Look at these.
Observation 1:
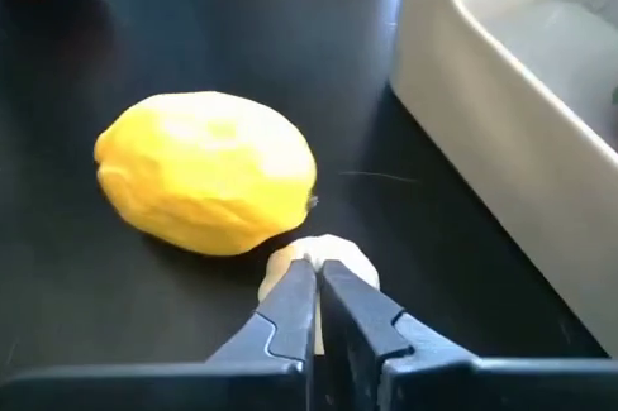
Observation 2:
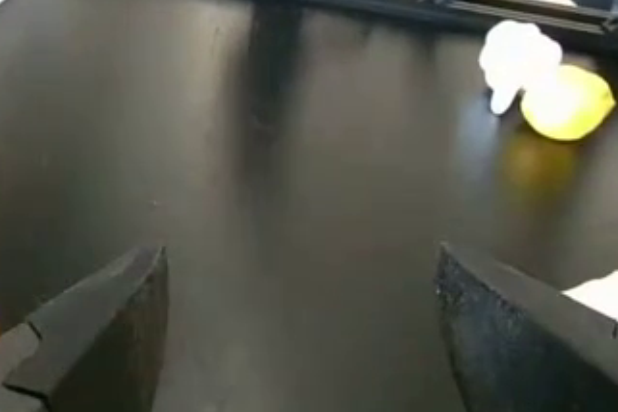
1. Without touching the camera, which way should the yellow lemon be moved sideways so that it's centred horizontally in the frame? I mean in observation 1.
right
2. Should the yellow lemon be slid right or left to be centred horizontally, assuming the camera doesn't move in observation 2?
left
